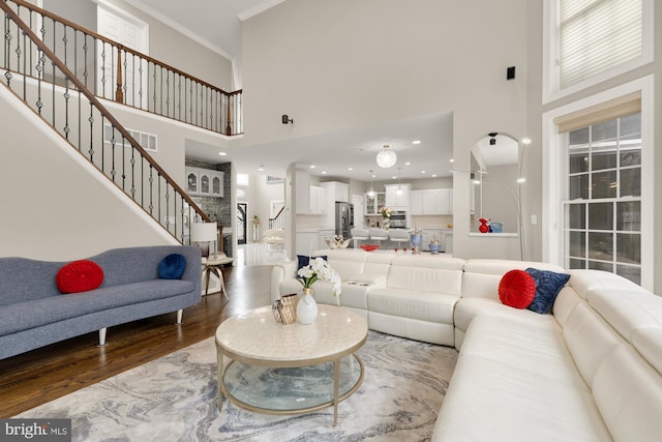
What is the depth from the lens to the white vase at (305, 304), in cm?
226.0
